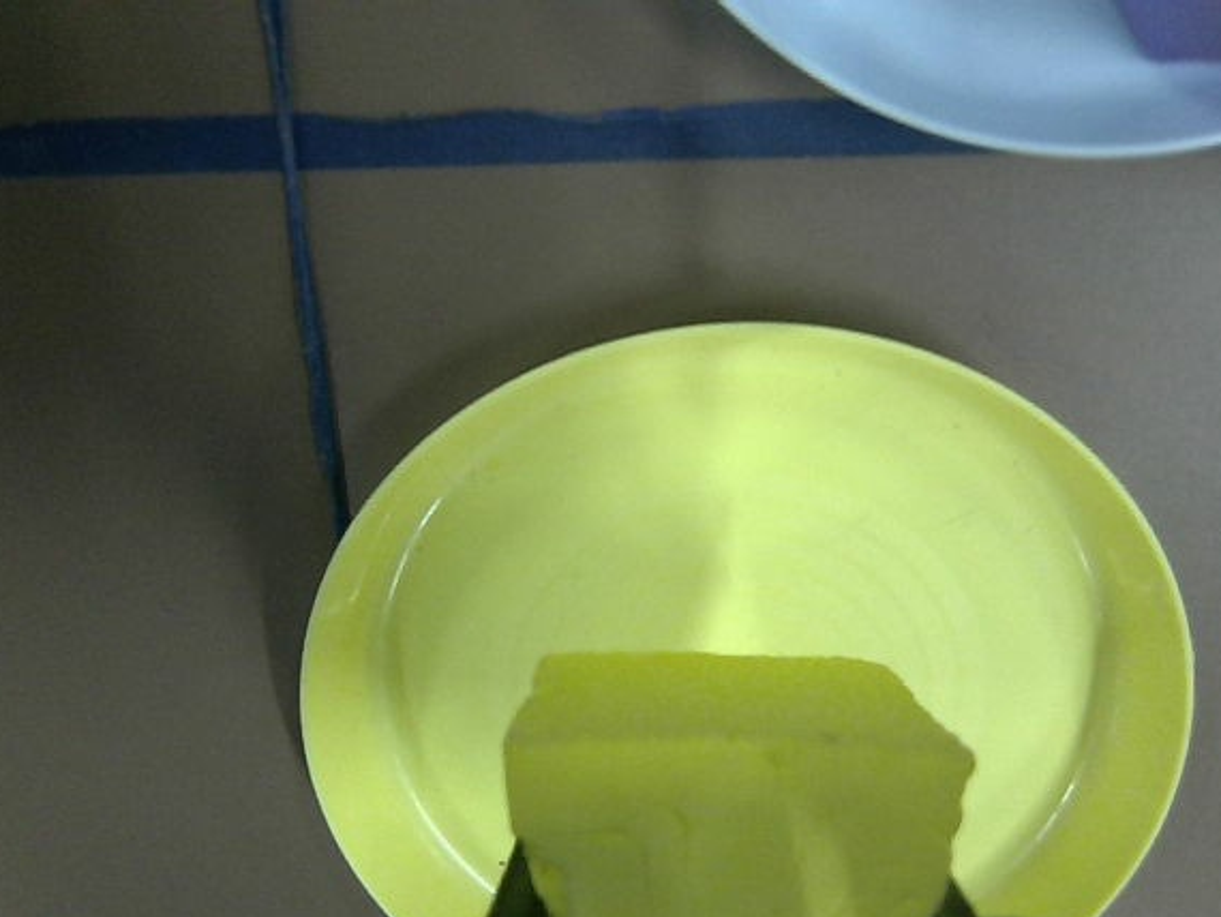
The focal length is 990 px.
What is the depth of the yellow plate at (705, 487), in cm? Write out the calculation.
True span ≈ 21.1 cm
Opposite edges: (309, 629), (1185, 626)
Span in pixels = sqrt((1185 - 309)^2 + (629 - 626)^2) = 876 px
Depth = focal length * true span / span in pixels = 990 * 21.1 / 876 = 23.8 cm
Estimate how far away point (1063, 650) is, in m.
0.248
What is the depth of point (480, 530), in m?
0.241
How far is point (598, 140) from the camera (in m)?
0.213
